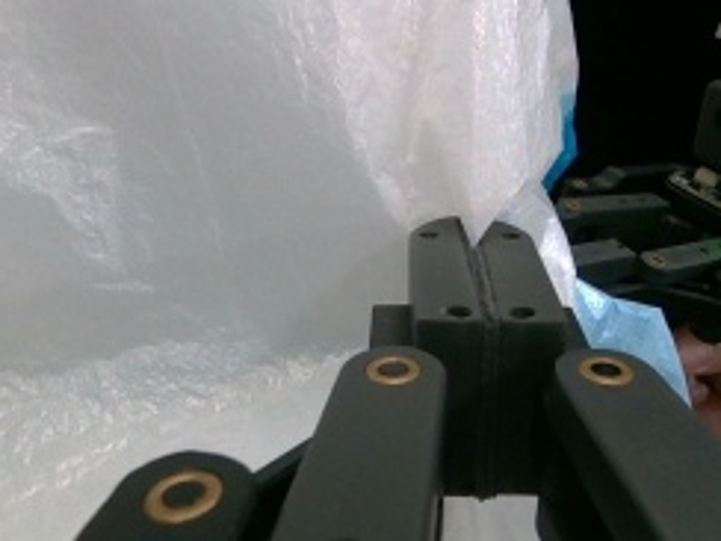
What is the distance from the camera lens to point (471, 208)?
0.117 m

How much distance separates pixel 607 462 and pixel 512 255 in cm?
4.8

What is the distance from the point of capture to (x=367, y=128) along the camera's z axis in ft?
0.462

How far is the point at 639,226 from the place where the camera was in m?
0.212

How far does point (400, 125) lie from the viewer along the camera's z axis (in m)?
0.136

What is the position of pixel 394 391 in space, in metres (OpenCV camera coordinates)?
(0.004, 0.014, 0.071)

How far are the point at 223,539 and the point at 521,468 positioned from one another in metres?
0.047

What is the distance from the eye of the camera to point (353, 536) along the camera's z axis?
0.054 meters

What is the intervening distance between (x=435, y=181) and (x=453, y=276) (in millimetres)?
37

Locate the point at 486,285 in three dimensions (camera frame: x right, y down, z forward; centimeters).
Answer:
(1.9, 0.2, 9.4)

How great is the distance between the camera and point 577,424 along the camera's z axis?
65 mm

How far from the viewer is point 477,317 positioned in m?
0.082

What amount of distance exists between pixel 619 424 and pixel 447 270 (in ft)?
0.133

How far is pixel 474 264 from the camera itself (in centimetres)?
10.2

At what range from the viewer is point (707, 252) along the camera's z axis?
186 millimetres

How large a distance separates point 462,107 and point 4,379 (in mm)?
141

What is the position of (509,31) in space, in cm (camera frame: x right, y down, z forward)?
(2.8, -4.4, 11.8)

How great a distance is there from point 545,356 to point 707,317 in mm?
129
